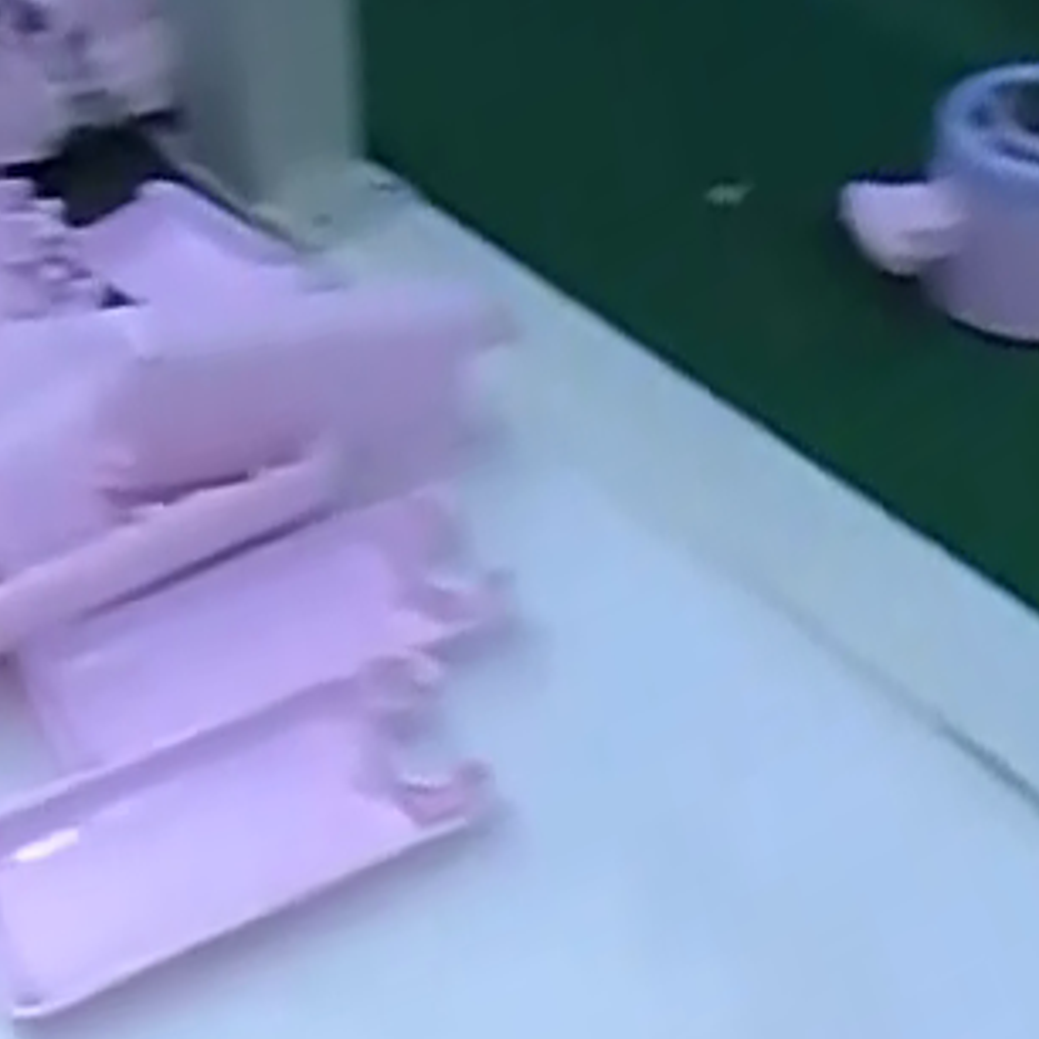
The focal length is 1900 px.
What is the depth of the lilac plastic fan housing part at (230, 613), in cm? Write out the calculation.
Edge pixels: (31, 705), (471, 557)
True size: about 10.1 cm
Size in the image = sqrt((471 - 31)^2 + (705 - 557)^2) = 464 px
Distance = focal length * true size / size in the image = 1900 * 10.1 / 464 = 41.4 cm
